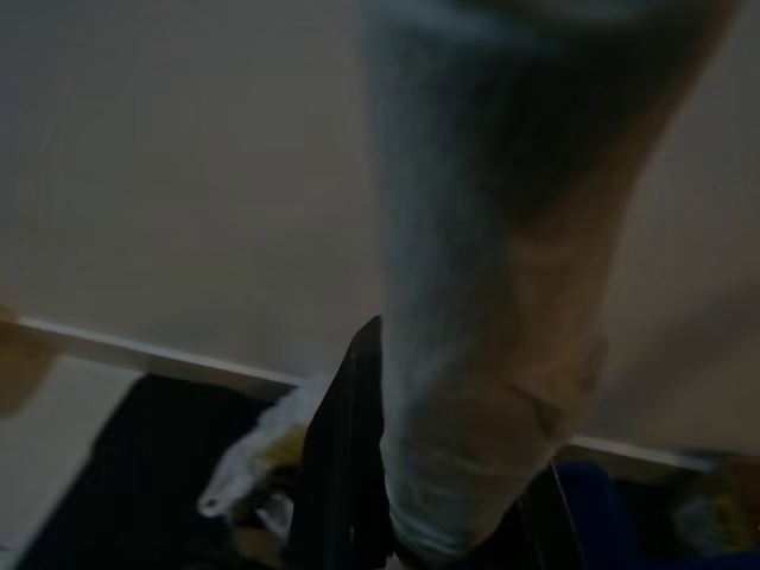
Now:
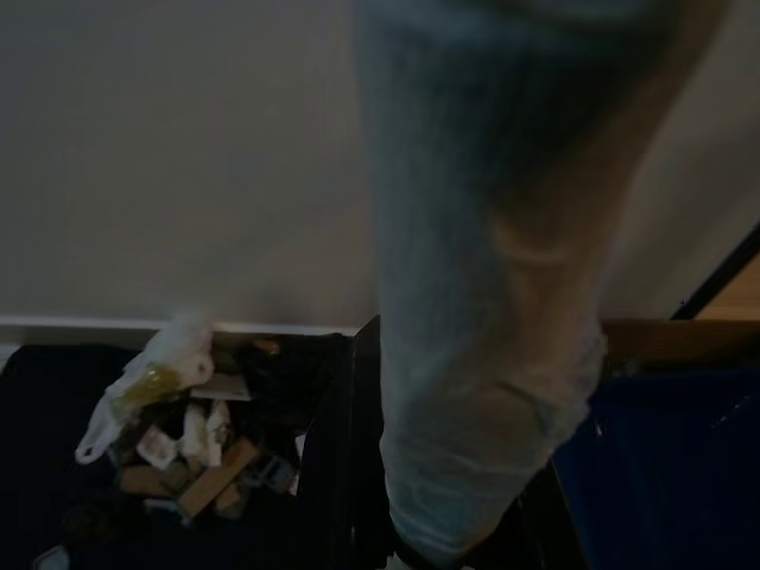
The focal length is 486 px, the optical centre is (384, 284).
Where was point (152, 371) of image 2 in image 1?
[293, 430]
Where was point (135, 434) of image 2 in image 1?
[260, 494]
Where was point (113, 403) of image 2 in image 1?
[250, 458]
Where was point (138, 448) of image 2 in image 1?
[258, 510]
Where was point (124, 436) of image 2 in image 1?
[250, 494]
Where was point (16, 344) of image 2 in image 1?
[139, 371]
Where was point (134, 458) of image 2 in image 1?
[250, 520]
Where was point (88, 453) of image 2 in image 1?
[211, 504]
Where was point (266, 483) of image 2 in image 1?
out of view
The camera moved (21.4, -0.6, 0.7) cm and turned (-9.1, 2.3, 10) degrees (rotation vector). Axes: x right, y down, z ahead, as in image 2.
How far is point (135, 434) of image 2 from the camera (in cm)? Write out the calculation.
In image 1: (260, 494)
Lens distortion: small
Without the rotation = (260, 494) rotated by (9.1, -2.3, -10) degrees = (277, 428)
Disparity in x = 277 - 135 = 142 px
Pixels from centre = 277 - 384 = -107 px
Depth = (focal length * move right - pixels from centre * move ahead) / disparity = (486 * 21.4 - (-107) * 0.7) / 142 = (10400.4 - (-74.9)) / 142 = 10475.3 / 142 = 73.8 cm
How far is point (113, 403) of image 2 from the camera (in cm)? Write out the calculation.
In image 1: (250, 458)
Lens distortion: small
Without the rotation = (250, 458) rotated by (9.1, -2.3, -10) degrees = (260, 398)
Disparity in x = 260 - 113 = 147 px
Pixels from centre = 260 - 384 = -124 px
Depth = (focal length * move right - pixels from centre * move ahead) / disparity = (486 * 21.4 - (-124) * 0.7) / 147 = (10400.4 - (-86.8)) / 147 = 10487.2 / 147 = 71.3 cm
